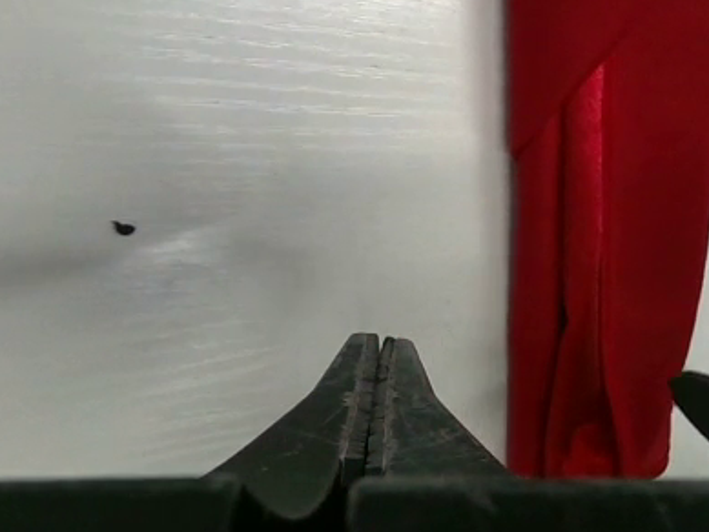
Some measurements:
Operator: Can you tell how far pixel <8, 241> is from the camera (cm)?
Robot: 15.5
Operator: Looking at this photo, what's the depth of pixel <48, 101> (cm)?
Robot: 14.8
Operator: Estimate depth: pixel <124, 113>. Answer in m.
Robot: 0.156
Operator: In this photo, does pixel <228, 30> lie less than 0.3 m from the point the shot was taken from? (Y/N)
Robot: Y.
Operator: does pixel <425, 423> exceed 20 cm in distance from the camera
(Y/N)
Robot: N.
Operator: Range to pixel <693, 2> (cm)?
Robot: 20.8
